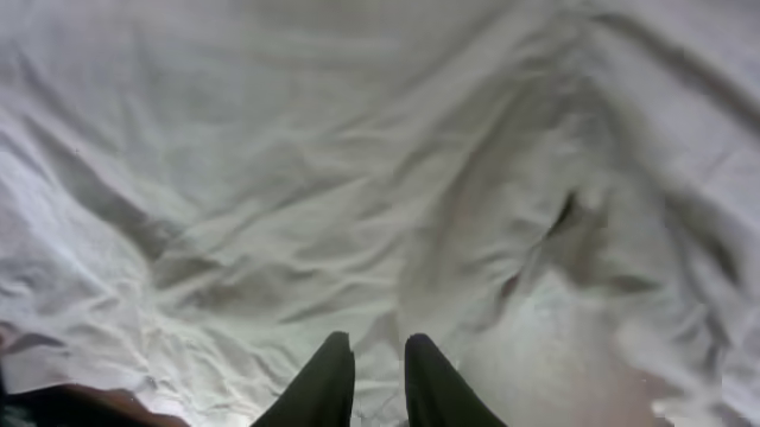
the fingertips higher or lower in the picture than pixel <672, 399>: higher
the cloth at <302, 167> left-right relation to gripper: left
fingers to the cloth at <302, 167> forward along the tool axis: 0.093 meters
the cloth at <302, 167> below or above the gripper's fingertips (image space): above
